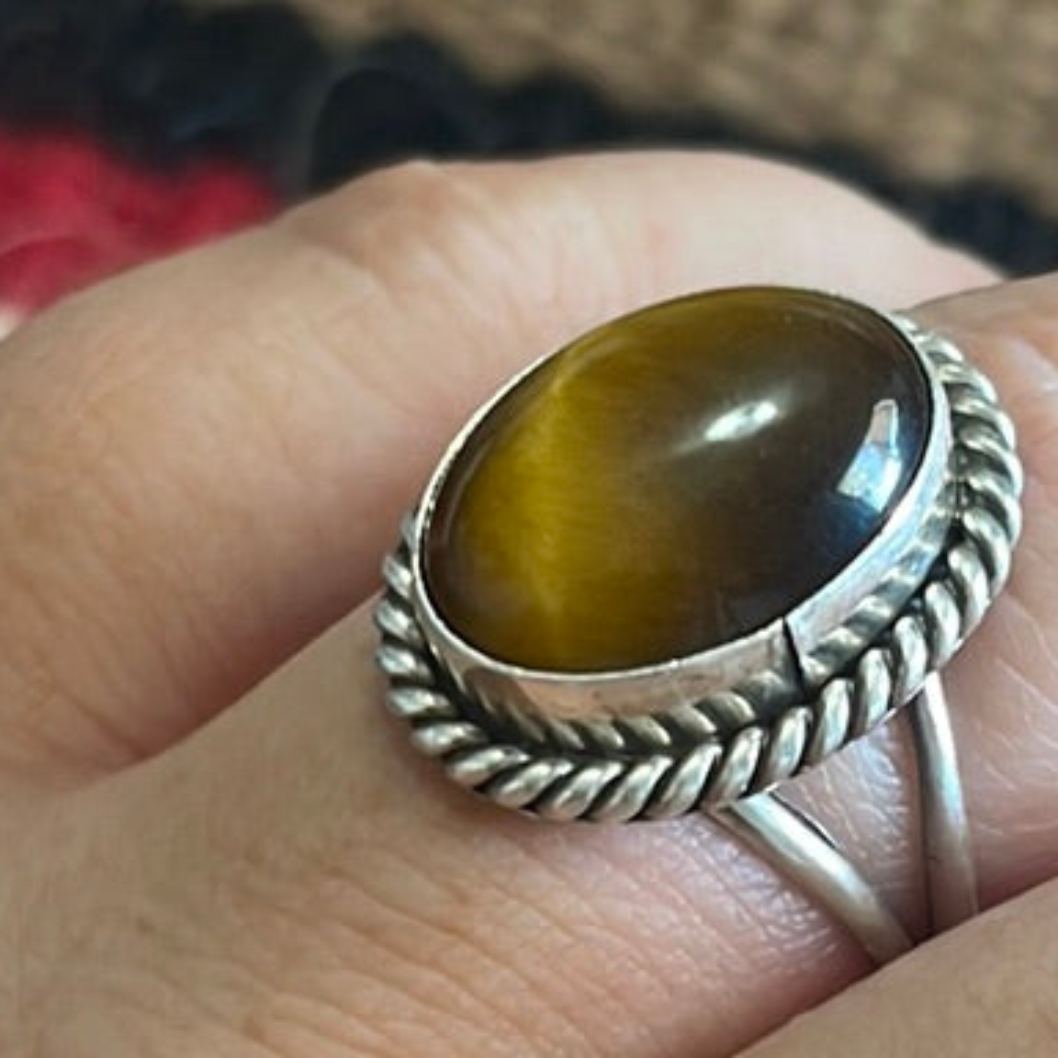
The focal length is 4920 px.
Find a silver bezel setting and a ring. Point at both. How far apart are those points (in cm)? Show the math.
Silver bezel setting: at (737, 676), depth ≈ 15.4 cm
Ring: at (714, 577), depth ≈ 15.4 cm
Offset across the image ≈ 0.3 cm
Depth offset = 15.4 − 15.4 = 0.0 cm
Straight-line distance = √(offset across the image² + depth offset²) = √(0.3² + 0.0²) = 0.3 cm
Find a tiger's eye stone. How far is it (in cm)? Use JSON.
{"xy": [673, 478], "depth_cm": 15.6}
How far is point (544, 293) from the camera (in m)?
0.182
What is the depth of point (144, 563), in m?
0.177
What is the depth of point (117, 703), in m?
0.176
